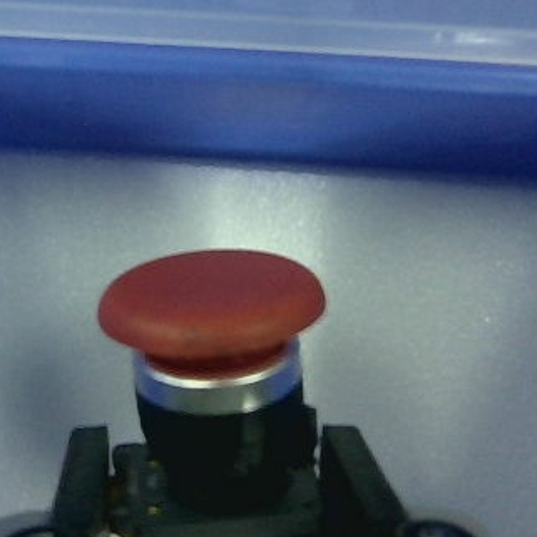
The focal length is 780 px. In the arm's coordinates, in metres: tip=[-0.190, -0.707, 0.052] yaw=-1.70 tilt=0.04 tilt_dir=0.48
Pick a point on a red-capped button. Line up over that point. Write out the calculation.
Red-capped button: at (204, 313)
Where the gripper would land: (214, 472)
Gap right in the image ≈ -0.002 m
Gap up in the image ≈ 0.039 m
Image right, in the arm's axes = (cos(yaw), sin(yaw)) = (cos(-1.70), sin(-1.70)) = (-0.129, -0.992)
Image up, in the arm's axes = (-sin(yaw), cos(yaw)) = (0.992, -0.129)
Move = gap right * image right + gap up * image up = -0.002 * (-0.129, -0.992) + 0.039 * (0.992, -0.129) = (0.039, -0.003) m
Target = tip + move = (-0.190, -0.707) + (0.039, -0.003) = (-0.151, -0.710) m
Length of the move = sqrt(0.039^2 + (-0.003)^2) = 0.039 m
Lined up to begin with (within 0.02 m)? 0.039 >= 0.02, so no
